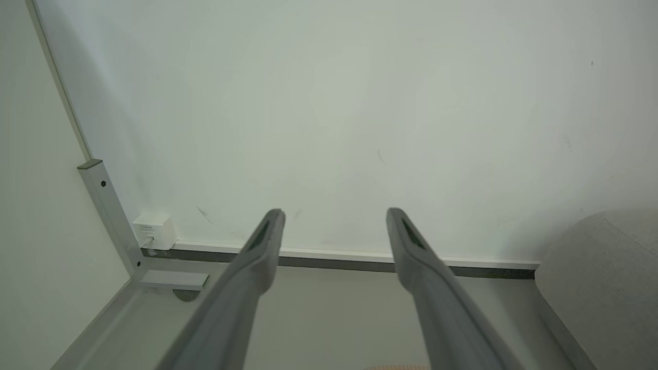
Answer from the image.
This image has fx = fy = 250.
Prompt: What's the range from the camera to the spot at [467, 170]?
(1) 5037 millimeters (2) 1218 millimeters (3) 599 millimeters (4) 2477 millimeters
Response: 3

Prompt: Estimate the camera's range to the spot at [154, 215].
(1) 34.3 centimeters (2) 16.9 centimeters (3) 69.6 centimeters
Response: 3

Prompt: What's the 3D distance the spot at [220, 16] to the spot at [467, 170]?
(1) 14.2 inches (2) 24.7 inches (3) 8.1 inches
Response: 2

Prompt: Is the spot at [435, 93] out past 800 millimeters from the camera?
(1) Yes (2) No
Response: 2

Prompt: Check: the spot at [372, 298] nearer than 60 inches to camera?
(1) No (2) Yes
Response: 2

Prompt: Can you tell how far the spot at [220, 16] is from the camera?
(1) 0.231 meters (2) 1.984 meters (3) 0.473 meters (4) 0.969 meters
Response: 3

